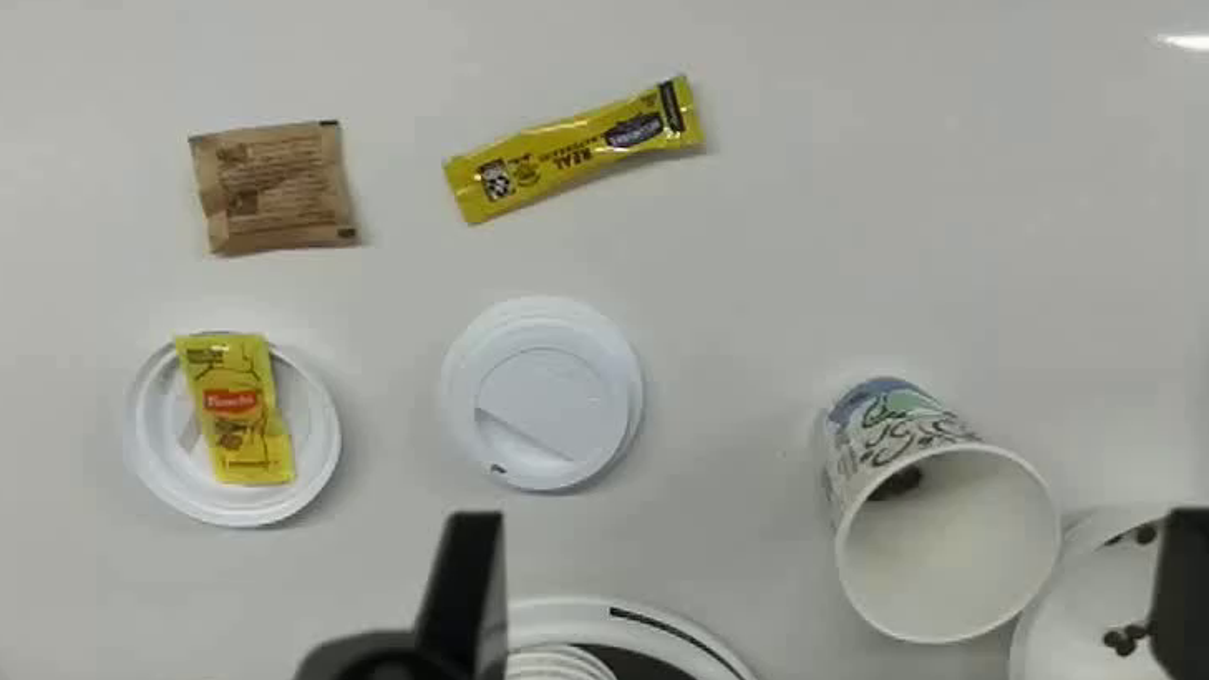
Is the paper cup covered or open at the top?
The paper cup is open, with no lid on it.
Would the white lid near (544, 395) make it through a 39 millimetres-wide passage? Answer yes or no.
no
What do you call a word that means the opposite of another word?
It is called an antonym.
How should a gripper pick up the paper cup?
Gently, without crushing its sides.
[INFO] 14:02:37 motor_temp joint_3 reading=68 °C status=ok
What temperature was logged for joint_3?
68 °C
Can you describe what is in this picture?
A pale tabletop seen from a gripper's camera holds a brown packet, yellow condiment packets, white cup lids, a patterned paper cup and some partly visible white dishes or similar round items.
